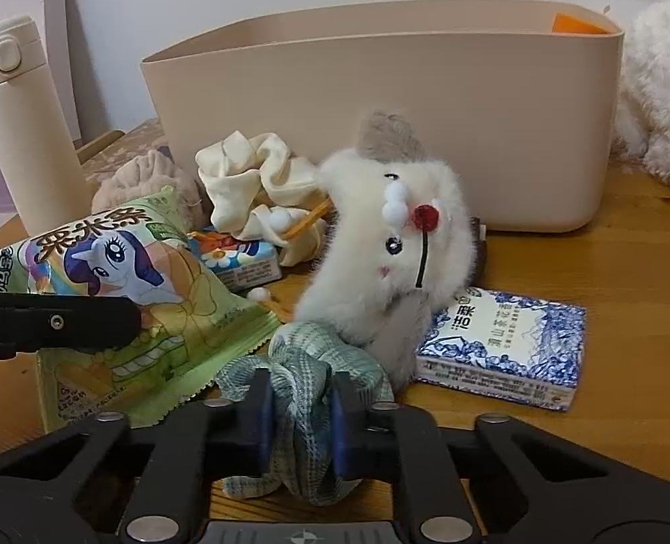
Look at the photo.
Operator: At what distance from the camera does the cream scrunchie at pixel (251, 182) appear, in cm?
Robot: 25.1 centimeters
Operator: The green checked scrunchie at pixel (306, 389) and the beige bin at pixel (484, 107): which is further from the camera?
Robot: The beige bin
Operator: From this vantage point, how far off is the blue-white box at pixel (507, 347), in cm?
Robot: 18.0 centimeters
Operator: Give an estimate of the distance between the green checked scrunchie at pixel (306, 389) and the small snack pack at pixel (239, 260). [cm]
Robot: 14.7 centimeters
